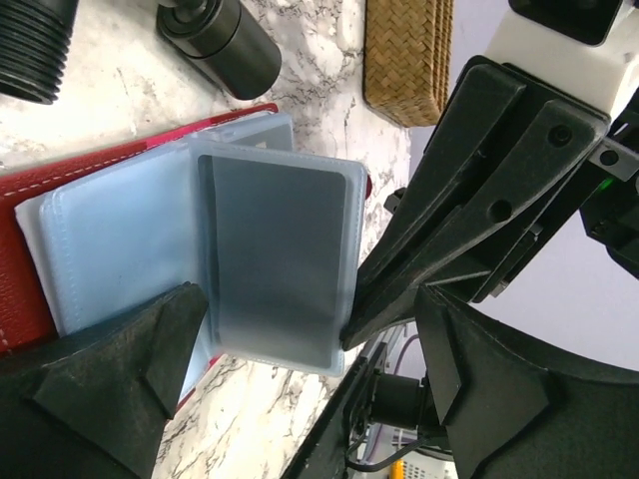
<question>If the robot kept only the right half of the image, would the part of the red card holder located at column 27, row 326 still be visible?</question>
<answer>no</answer>
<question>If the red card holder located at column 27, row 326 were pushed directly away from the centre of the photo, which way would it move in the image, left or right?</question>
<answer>left</answer>
